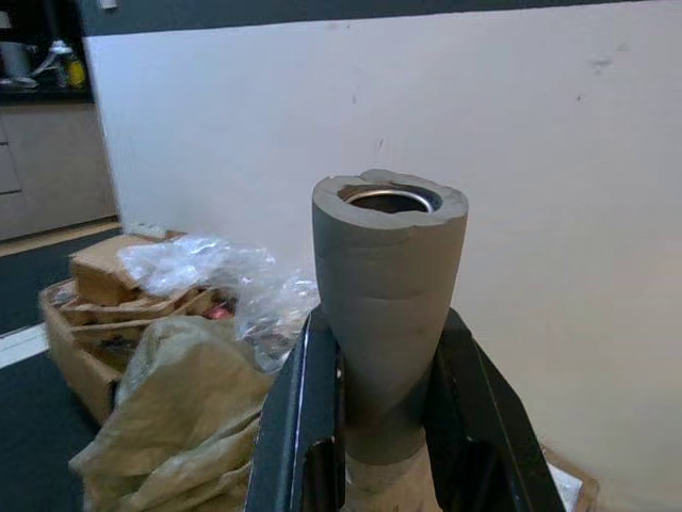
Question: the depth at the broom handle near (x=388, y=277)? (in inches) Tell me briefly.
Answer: 2.6 in from the camera.

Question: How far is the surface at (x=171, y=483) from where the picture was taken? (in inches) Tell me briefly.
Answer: I'd estimate 26.6 in.

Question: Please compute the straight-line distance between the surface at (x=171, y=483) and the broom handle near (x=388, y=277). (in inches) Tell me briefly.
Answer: 30.1 in

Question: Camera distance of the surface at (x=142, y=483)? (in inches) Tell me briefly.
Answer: Roughly 29.0 in.

